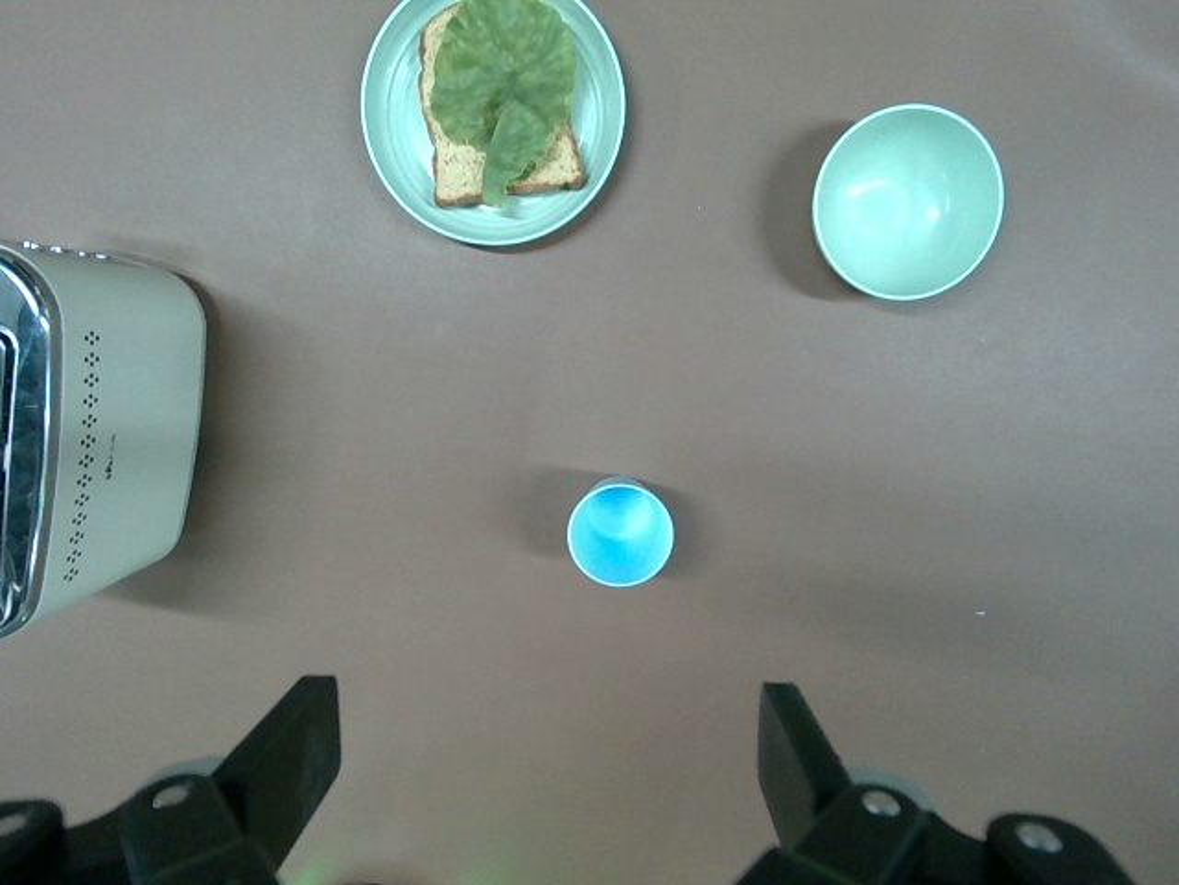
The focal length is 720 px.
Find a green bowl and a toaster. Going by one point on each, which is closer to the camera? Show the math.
Green bowl: at (907, 200), depth ~ 54.5 cm
Toaster: at (102, 434), depth ~ 46.7 cm
Depths: 46.7 < 54.5
Closer: toaster
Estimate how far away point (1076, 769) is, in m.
0.63
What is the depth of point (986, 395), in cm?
58.0
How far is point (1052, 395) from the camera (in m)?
0.58
